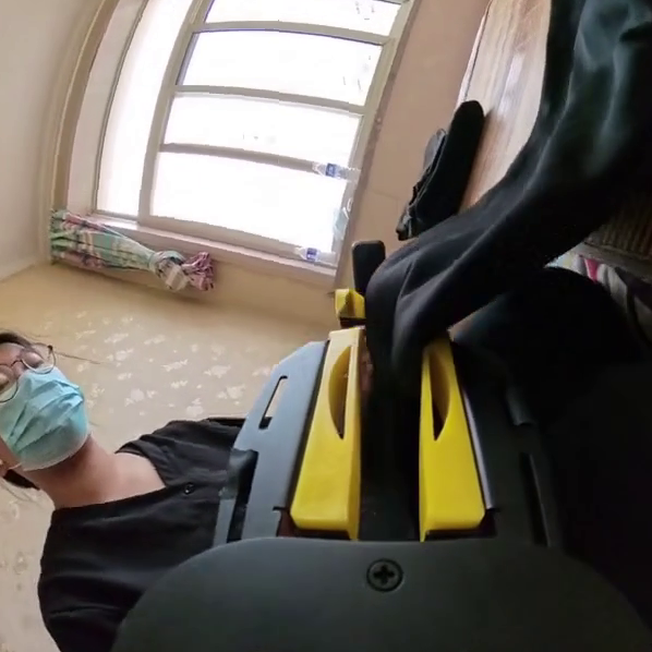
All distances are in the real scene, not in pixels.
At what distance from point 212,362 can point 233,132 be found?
1.422m

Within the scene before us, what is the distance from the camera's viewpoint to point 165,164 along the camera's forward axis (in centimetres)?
190.5

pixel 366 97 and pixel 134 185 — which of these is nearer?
pixel 366 97

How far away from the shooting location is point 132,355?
4.374ft

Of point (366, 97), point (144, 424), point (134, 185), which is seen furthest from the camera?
point (134, 185)

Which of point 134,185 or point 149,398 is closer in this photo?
point 149,398

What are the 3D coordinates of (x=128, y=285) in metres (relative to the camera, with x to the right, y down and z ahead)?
(-1.437, -0.298, 1.997)

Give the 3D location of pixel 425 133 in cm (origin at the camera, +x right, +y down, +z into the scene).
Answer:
(45.3, -96.3, 129.2)

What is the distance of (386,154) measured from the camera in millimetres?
1392

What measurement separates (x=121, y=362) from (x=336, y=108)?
1721 mm

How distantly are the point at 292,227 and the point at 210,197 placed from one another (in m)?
0.627

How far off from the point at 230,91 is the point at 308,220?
3.398 ft

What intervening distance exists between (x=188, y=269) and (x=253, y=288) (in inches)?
16.71

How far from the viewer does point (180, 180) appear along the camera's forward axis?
1923mm

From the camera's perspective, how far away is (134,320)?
63.50 inches

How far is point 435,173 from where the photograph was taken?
61.6cm

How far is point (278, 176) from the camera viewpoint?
175.7cm

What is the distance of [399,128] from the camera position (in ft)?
4.327

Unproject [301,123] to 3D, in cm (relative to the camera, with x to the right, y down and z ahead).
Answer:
(-19.0, -119.2, 161.5)

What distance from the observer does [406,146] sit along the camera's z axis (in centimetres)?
134.6

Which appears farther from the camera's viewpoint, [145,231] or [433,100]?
[145,231]

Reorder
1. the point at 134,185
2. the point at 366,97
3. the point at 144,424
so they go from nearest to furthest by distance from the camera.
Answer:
the point at 144,424
the point at 366,97
the point at 134,185

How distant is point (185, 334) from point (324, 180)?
115.0cm
